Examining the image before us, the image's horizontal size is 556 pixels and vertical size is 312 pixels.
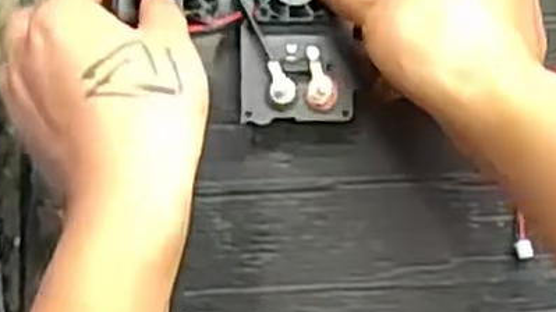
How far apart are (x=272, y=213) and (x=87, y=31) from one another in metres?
0.154

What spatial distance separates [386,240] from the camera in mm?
517

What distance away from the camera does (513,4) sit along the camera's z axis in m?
0.419

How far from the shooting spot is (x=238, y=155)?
0.510 meters

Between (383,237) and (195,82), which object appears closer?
(195,82)

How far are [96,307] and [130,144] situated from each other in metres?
0.064

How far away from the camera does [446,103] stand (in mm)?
385

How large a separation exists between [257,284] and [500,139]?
0.630 ft

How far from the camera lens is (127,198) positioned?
37.0 centimetres

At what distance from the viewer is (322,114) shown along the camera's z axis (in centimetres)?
48.6

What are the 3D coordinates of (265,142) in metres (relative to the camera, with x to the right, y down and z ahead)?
(-0.006, -0.007, 0.511)

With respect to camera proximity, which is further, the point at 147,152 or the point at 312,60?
the point at 312,60

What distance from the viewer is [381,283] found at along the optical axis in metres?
0.518

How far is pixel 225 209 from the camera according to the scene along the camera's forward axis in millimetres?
512

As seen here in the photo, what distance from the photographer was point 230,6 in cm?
48.3

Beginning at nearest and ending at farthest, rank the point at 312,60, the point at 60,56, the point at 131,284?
the point at 131,284
the point at 60,56
the point at 312,60

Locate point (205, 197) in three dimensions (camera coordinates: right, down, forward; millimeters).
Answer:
(-37, 21, 511)

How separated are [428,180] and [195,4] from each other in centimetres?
14.9

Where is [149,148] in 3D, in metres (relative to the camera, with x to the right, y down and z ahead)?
(-0.048, -0.003, 0.379)

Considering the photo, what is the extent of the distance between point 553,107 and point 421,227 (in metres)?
0.167

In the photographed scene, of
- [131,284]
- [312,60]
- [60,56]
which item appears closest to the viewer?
[131,284]

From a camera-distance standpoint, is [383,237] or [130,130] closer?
[130,130]

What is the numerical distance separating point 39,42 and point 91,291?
11.0 centimetres
